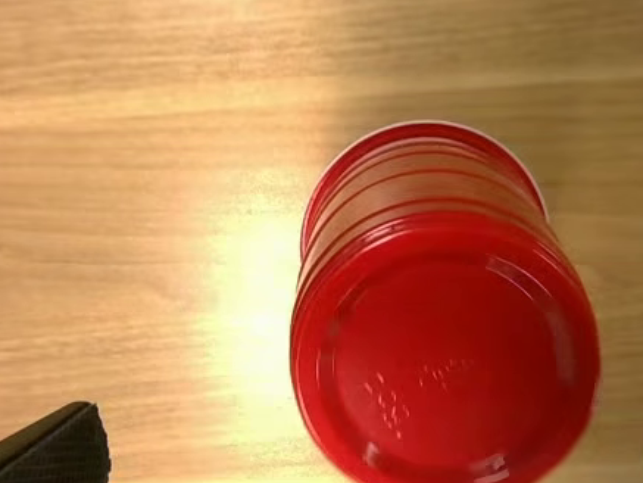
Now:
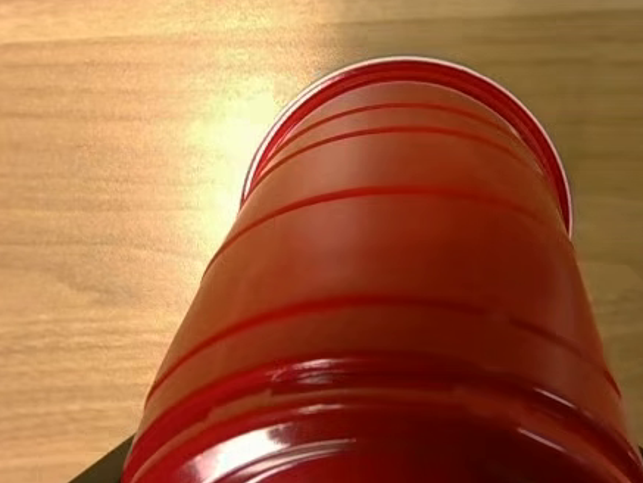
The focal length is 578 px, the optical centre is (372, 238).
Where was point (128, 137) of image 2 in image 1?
[216, 180]
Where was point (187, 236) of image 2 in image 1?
[254, 254]
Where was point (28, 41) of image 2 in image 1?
[151, 115]
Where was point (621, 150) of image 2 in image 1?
[570, 180]
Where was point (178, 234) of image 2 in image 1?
[249, 252]
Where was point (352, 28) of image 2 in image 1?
[377, 101]
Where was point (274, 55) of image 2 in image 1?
[323, 120]
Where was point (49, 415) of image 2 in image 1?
[134, 408]
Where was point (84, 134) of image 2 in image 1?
[184, 179]
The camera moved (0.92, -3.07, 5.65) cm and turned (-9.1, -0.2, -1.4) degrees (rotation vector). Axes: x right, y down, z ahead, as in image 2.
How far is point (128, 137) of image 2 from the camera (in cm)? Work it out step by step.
Same point in image 1: (216, 180)
Lens distortion: small
Without the rotation = (216, 180) rotated by (9.1, 0.2, 1.4) degrees = (216, 81)
Shift in x = 216 - 128 = 88 px
Pixels from centre = 216 - 372 = -156 px
Depth = (focal length * move right - pixels from centre * move ahead) / shift = (578 * 0.92 - (-156) * 5.65) / 88 = (531.76 - (-881.4)) / 88 = 1413.16 / 88 = 16.1 cm
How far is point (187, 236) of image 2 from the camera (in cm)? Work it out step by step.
Same point in image 1: (254, 254)
Lens distortion: small
Without the rotation = (254, 254) rotated by (9.1, 0.2, 1.4) degrees = (256, 159)
Shift in y = 159 - 236 = -77 px
Pixels from centre = 159 - 238 = -79 px
Depth = (focal length * move down - pixels from centre * move ahead) / shift = (578 * (-3.07) - (-79) * 5.65) / (-77) = (-1774.46 - (-446.35)) / (-77) = -1328.11 / (-77) = 17.2 cm
